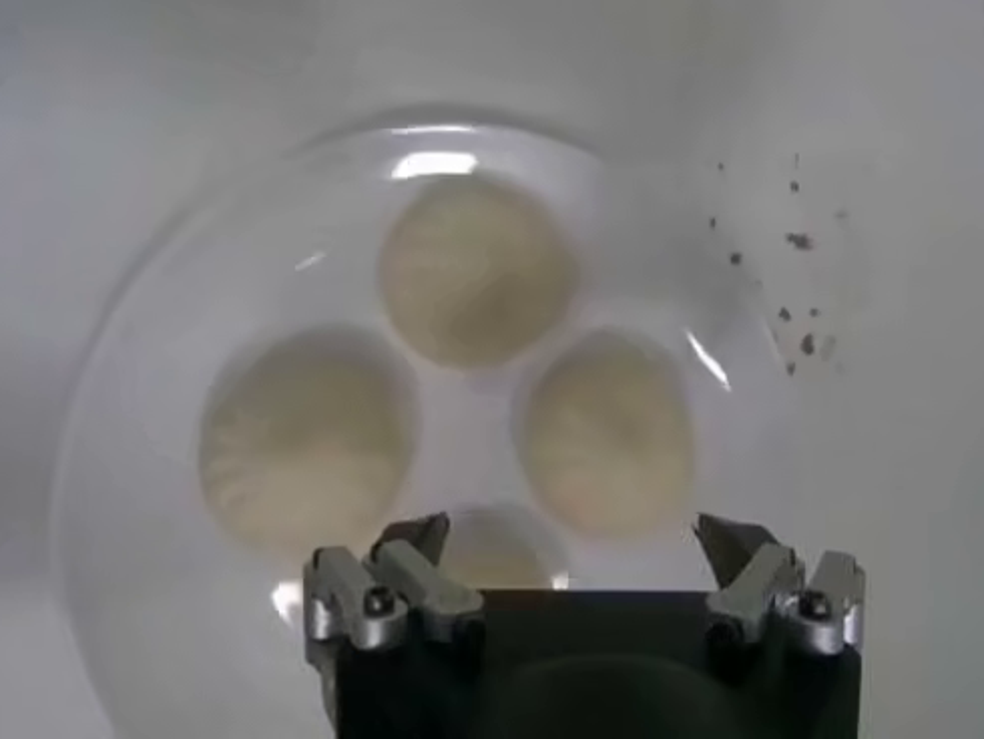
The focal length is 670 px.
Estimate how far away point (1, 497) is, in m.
0.262
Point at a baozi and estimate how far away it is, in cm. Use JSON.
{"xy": [478, 272], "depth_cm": 30.9}
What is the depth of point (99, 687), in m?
0.261
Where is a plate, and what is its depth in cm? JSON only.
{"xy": [135, 404], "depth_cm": 26.8}
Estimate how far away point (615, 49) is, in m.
0.342
